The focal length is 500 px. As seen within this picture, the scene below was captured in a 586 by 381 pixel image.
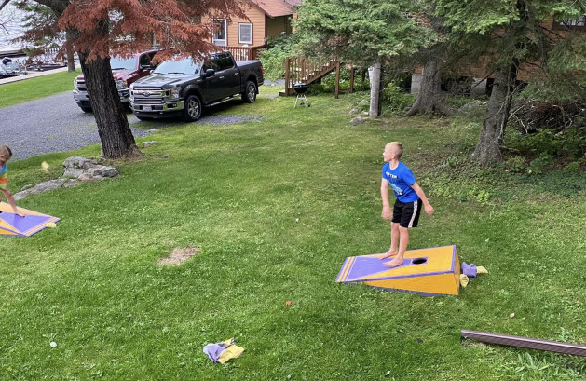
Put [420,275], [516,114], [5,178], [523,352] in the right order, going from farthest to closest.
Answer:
1. [516,114]
2. [5,178]
3. [420,275]
4. [523,352]

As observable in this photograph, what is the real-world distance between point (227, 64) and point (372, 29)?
1015 centimetres

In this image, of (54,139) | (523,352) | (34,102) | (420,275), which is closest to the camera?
(523,352)

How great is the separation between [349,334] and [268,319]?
0.75 m

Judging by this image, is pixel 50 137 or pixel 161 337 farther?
pixel 50 137

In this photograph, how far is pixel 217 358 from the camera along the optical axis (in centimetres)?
400

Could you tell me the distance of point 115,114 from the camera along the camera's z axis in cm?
1004

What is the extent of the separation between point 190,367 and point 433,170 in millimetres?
6013

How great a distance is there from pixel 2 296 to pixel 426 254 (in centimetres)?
448

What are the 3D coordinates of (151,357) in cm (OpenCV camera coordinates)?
(-117, 138, 405)

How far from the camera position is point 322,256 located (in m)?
5.76

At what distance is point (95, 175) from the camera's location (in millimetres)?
9119

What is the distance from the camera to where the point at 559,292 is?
4.86 metres

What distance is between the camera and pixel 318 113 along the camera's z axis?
14929mm

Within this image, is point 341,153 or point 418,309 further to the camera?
point 341,153

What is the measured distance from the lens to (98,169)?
30.3ft

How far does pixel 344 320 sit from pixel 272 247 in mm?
1740

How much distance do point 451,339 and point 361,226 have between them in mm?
2556

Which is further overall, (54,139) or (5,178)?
(54,139)

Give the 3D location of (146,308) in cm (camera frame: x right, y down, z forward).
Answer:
(-142, 115, 478)

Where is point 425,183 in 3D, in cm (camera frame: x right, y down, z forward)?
(215, -12, 810)

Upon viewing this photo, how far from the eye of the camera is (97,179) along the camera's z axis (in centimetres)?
903

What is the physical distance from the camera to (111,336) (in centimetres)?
435
